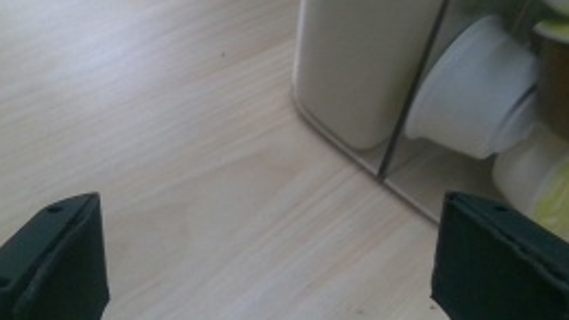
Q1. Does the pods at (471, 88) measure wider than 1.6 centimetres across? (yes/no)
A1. yes

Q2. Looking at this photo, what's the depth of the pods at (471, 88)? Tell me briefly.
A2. Roughly 15.9 centimetres.

